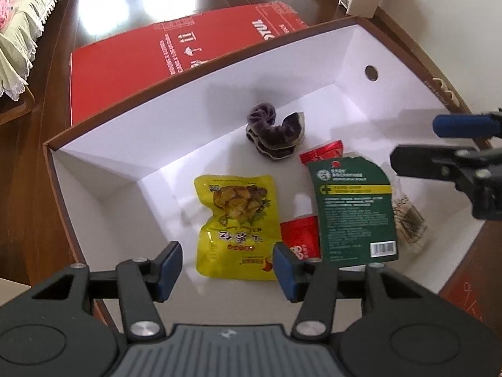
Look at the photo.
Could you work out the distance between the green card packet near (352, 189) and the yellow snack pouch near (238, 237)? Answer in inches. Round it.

5

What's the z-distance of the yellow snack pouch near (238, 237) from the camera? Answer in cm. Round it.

25

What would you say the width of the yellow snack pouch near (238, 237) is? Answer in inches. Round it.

3

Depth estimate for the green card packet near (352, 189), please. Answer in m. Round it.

0.25

